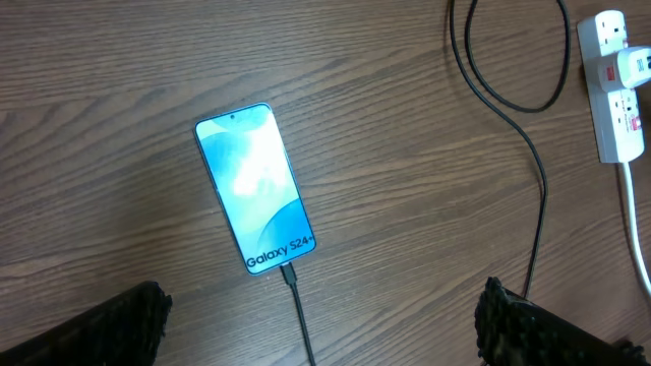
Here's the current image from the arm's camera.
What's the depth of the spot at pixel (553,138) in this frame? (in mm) 449 mm
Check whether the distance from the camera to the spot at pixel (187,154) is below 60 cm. yes
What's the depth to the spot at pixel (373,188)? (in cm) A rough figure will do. 37 cm
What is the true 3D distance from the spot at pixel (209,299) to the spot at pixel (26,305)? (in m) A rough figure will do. 0.15 m
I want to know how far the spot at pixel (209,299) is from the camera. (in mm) 320 mm
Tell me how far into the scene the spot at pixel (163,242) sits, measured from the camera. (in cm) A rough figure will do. 31 cm
